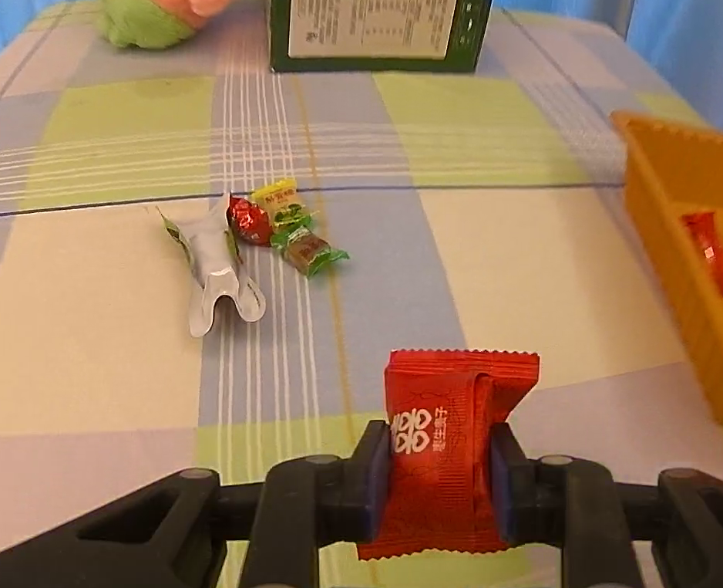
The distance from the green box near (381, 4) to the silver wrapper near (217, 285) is 31.8 centimeters.
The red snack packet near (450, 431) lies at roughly 13.1 centimeters from the camera.
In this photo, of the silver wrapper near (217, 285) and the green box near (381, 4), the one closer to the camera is the silver wrapper.
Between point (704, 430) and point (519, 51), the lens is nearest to point (704, 430).
